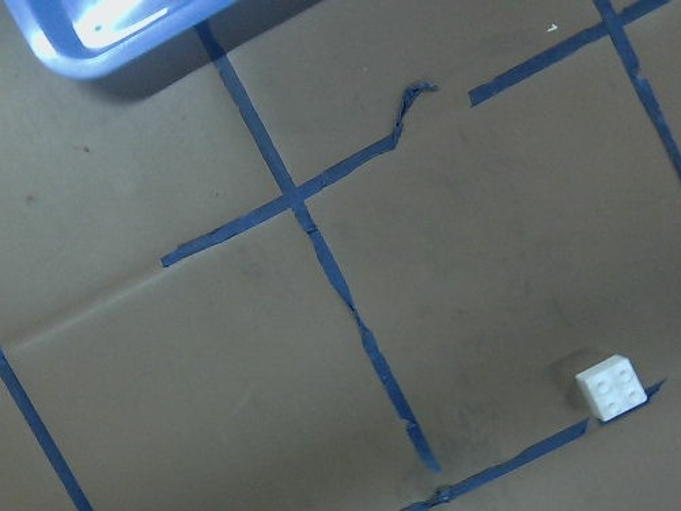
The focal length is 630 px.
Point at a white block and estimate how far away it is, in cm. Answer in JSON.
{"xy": [612, 386], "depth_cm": 42.4}
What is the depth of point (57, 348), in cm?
45.0
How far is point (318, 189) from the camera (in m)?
0.433
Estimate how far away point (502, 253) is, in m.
0.436
